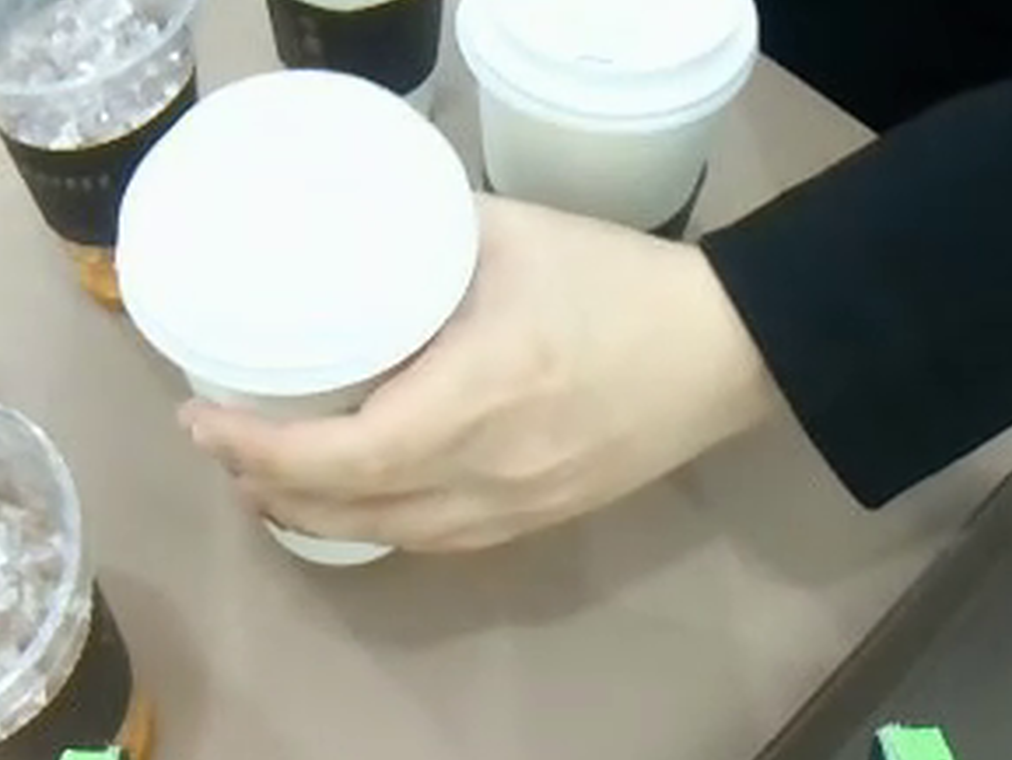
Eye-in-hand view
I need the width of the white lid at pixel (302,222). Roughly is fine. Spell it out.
Eighty-nine millimetres
